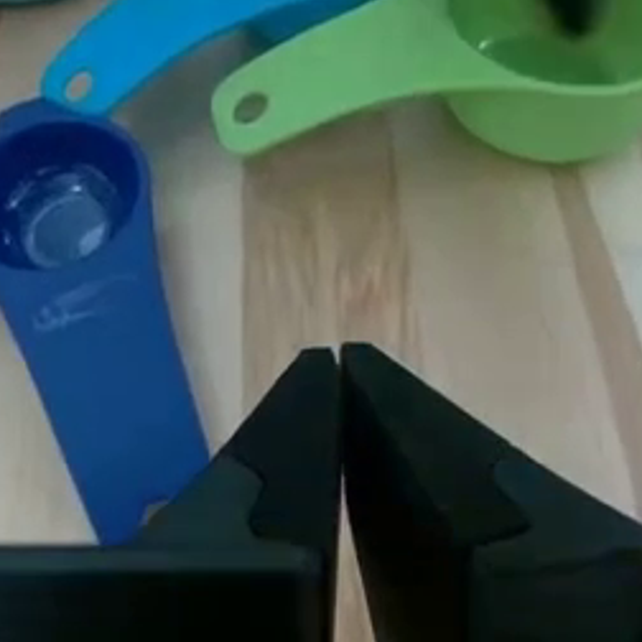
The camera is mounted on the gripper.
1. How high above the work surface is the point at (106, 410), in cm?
1.7 centimetres
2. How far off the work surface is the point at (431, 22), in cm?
4.1 centimetres
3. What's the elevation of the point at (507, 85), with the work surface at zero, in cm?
3.8 centimetres
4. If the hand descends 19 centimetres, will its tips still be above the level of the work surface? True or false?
false
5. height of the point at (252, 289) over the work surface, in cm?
0.0 centimetres
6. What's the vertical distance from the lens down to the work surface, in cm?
19.4 centimetres
